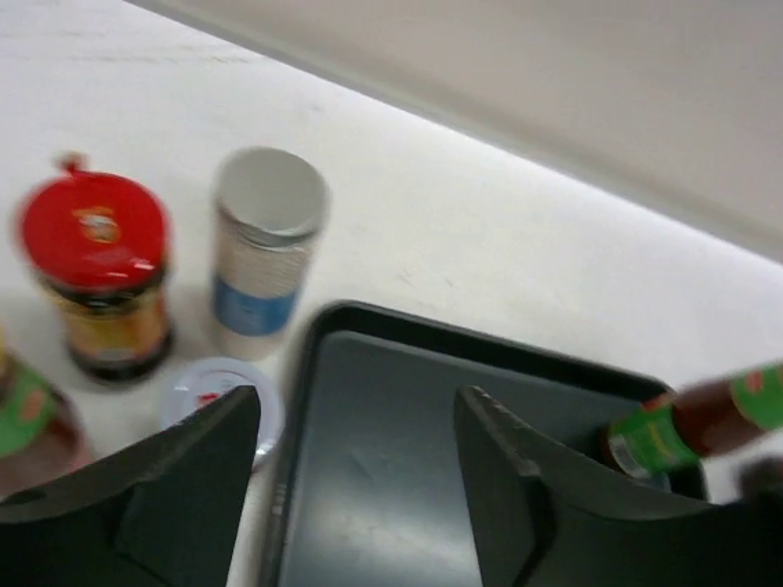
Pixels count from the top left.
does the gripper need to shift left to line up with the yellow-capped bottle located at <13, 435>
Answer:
Yep
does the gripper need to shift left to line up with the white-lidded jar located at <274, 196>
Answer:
Yep
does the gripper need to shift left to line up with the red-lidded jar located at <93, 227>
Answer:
Yep
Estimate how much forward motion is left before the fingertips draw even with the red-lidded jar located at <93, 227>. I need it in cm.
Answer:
11.6 cm
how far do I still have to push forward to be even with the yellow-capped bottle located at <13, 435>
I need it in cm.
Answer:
1.5 cm
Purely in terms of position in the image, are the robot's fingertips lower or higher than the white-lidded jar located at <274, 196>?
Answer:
Lower
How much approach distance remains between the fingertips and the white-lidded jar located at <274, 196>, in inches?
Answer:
5.7 in
